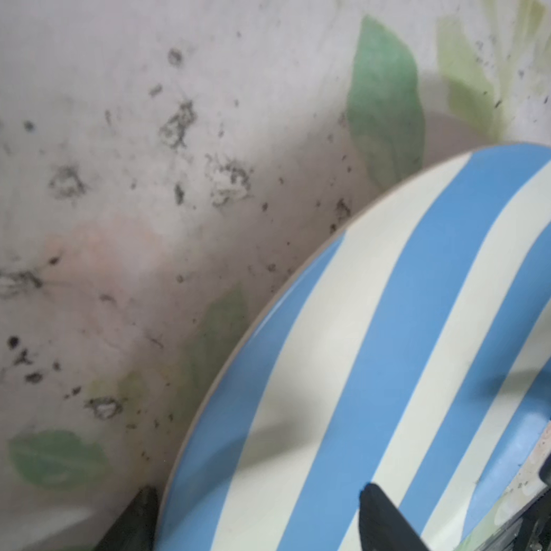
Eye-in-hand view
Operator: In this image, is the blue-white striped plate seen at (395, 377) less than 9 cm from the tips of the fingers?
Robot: yep
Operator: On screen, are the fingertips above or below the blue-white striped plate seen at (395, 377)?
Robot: below
